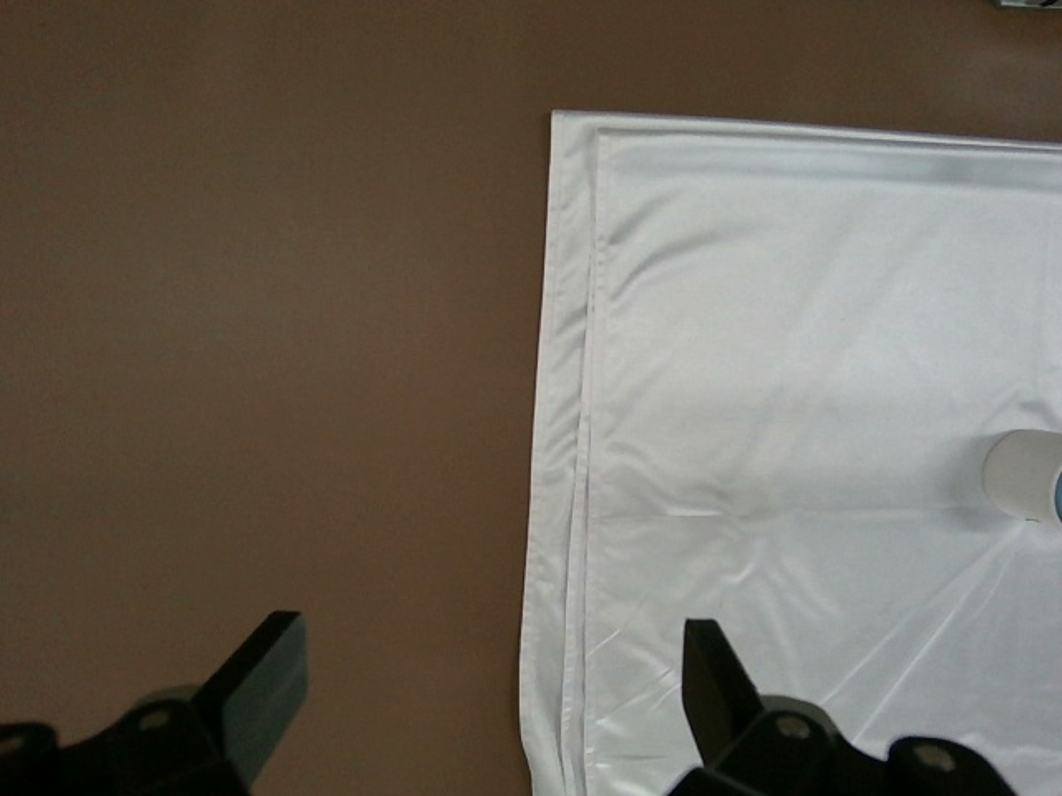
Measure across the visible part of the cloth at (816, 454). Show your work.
Physical span ≈ 44.2 cm
Endpoints: (533, 454), (984, 454)
Span in pixels = 984 − 533 = 451 px
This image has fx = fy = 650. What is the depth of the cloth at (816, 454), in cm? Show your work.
Depth = focal length × physical span ÷ span in pixels = 650 × 44.2 ÷ 451 = 63.7 cm
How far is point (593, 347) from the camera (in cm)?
59.4
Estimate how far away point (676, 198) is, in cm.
58.3
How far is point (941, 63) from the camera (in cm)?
58.4
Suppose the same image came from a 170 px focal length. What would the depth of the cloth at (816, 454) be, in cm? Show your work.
Depth = focal length × physical span ÷ span in pixels = 170 × 44.2 ÷ 451 = 16.7 cm
